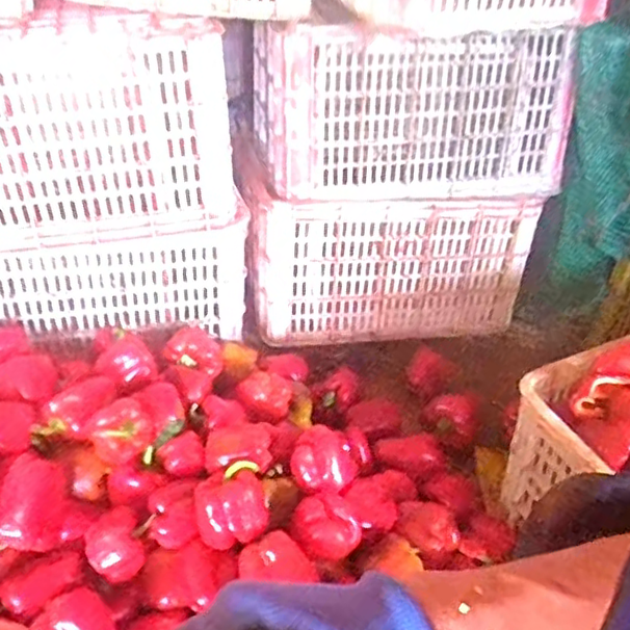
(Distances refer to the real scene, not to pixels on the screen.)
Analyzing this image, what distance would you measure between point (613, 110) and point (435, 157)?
29.5cm

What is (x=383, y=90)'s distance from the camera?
3.514 feet

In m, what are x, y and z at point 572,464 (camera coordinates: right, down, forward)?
(0.300, 0.174, 0.771)

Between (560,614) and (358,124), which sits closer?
(560,614)

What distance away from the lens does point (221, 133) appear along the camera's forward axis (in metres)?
0.986

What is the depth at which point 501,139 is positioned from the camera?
3.788ft

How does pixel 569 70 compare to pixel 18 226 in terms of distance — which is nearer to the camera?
pixel 18 226

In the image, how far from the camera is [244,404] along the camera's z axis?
1.044 meters

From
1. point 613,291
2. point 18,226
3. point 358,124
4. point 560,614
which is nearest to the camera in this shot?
point 560,614

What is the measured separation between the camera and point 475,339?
4.359 feet

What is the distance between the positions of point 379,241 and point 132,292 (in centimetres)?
44.1

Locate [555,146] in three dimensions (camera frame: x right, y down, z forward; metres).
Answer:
(0.435, -0.305, 1.194)

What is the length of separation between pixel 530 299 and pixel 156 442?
0.868 meters

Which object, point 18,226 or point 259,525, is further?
point 18,226

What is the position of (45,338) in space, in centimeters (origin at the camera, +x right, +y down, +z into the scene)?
(-44.9, 3.9, 110.4)

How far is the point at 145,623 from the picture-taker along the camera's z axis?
2.660 feet

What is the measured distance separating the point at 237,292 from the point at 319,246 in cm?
16.7

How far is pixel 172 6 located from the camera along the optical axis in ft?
3.002

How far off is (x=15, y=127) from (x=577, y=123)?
905 mm

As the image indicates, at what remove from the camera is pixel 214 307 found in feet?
3.821

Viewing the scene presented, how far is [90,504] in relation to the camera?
888 mm

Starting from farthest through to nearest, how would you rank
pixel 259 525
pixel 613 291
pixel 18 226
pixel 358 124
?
pixel 613 291, pixel 358 124, pixel 18 226, pixel 259 525

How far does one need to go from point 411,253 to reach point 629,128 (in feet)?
1.352
